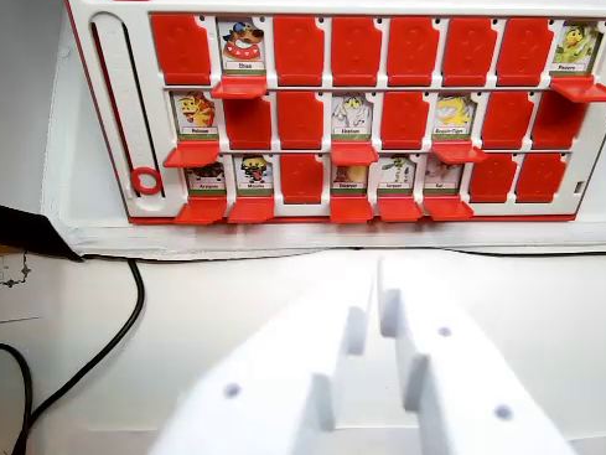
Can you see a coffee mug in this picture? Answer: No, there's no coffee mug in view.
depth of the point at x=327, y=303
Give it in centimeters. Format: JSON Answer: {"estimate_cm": 8.6}
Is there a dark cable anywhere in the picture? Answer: Yes, a black cable curves along the left side.
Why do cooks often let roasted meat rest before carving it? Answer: Resting helps the meat hold on to its juices when it's cut.
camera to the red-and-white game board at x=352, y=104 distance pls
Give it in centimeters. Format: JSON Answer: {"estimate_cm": 25.7}
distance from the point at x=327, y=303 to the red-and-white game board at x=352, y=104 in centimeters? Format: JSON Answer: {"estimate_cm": 19.5}
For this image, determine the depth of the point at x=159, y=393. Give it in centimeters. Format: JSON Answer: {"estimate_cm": 29.3}
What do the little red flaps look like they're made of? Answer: Shiny red plastic.
